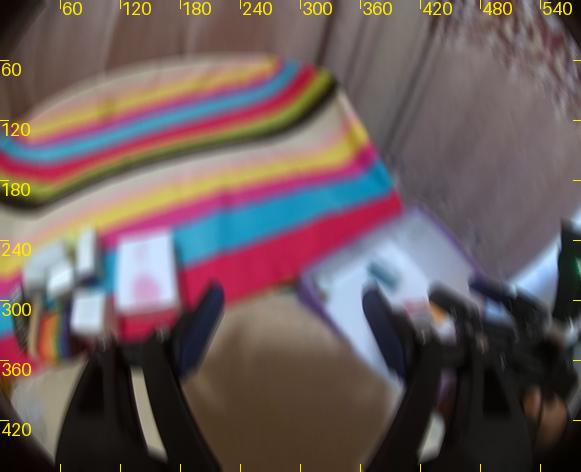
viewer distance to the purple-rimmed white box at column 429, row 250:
15.8 inches
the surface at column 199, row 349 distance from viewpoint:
3.1 inches
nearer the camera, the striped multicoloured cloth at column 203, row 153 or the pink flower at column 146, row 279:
the pink flower
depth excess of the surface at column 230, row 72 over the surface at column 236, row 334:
12.5 inches
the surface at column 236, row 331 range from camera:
7.8 inches
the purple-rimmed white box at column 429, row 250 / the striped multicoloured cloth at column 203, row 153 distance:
19.5 inches
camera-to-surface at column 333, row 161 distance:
17.6 inches
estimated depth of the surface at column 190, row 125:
17.6 inches
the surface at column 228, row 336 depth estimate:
7.6 inches
